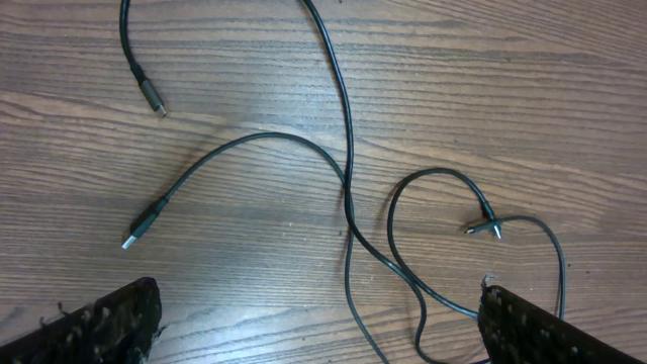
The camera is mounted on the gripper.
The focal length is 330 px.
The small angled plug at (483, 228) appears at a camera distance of 33.3 cm.
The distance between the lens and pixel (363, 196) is 30.6 cm.
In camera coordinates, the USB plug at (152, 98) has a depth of 24.6 cm.
